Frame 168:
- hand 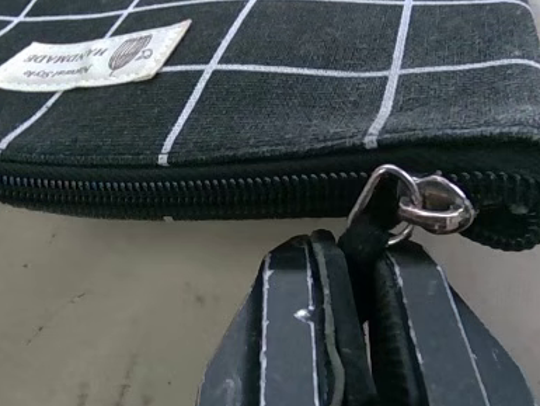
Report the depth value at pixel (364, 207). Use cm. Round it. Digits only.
9
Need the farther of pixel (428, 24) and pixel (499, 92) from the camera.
pixel (428, 24)
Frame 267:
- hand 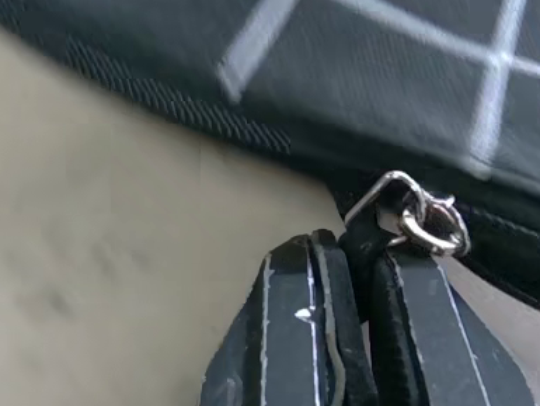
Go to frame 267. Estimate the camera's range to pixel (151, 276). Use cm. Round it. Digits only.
10
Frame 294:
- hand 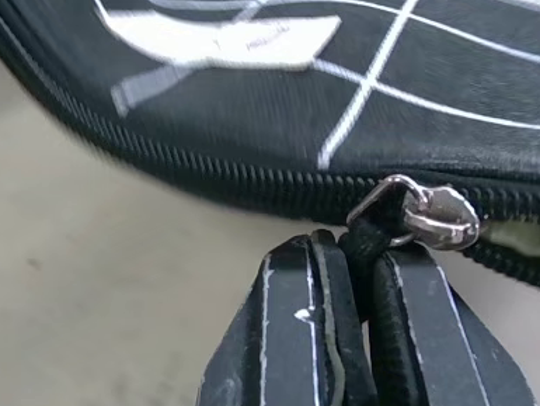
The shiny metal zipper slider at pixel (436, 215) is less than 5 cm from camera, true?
No
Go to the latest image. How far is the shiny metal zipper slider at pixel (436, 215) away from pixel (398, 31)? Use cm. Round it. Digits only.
6
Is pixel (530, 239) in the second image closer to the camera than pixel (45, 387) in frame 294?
Yes
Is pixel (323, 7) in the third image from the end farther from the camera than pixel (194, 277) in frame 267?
Yes
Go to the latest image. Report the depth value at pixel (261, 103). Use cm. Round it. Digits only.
10
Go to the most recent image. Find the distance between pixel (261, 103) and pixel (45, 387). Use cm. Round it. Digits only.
9
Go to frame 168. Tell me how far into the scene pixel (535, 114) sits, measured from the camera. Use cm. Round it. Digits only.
9
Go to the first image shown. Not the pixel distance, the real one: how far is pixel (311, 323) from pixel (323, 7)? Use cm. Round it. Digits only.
10
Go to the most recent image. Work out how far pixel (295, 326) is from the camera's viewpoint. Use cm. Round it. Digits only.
7
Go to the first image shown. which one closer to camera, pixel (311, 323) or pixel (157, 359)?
pixel (311, 323)
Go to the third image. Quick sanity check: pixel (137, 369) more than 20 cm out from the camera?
No
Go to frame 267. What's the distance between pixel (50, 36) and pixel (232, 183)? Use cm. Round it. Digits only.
5
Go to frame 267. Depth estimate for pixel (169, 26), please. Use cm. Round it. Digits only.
11
